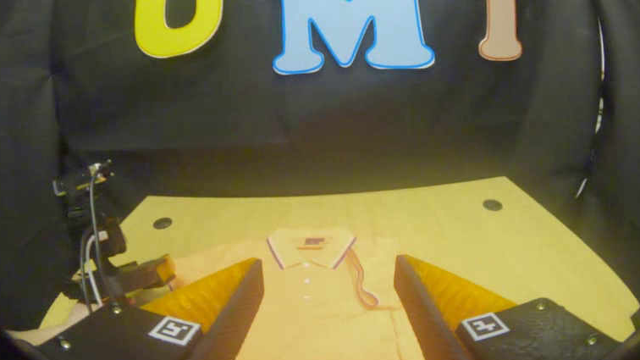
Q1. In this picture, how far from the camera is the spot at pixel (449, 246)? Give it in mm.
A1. The camera is 481 mm from the spot at pixel (449, 246).

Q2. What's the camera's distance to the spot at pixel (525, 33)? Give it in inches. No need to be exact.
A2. I'd say 17 in.

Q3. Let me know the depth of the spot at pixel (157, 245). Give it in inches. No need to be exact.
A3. Estimated at 20 in.

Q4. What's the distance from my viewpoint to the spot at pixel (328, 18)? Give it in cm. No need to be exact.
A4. Estimated at 46 cm.

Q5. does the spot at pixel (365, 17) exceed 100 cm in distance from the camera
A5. Nope.

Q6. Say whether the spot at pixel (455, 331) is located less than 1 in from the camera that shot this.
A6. Nope.

